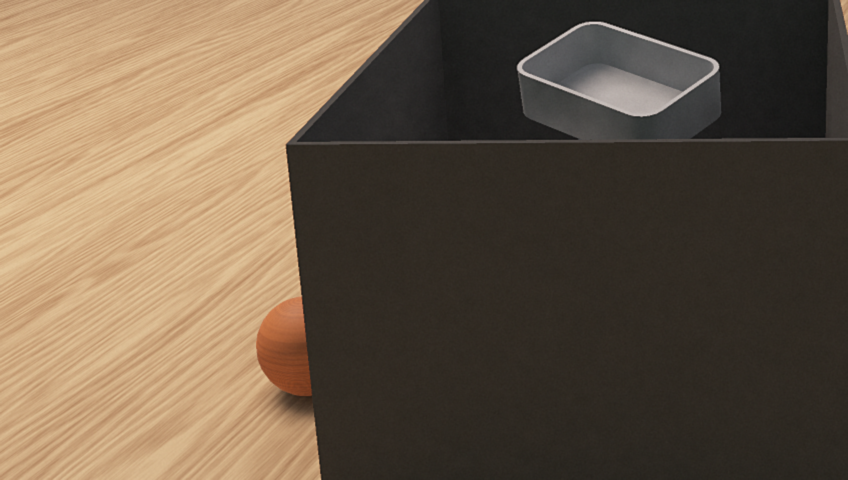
Input: distance camera the tray at (620, 83)
Answer in centimeters. Roughly is fine.
Output: 105 centimeters
Input: What's the z-distance of pixel (368, 333) from the camera in centimeters? Roughly is fine.
Output: 84 centimeters
Input: Distance from camera to pixel (83, 166) minus distance to pixel (574, 312): what is it in centimeters? Roughly is fine.
Output: 75 centimeters
Input: how much further back is pixel (523, 117) compared to pixel (793, 380)
Answer in centimeters. Roughly is fine.
Output: 39 centimeters
Input: distance camera pixel (620, 54)
Answer in centimeters. Roughly is fine.
Output: 106 centimeters
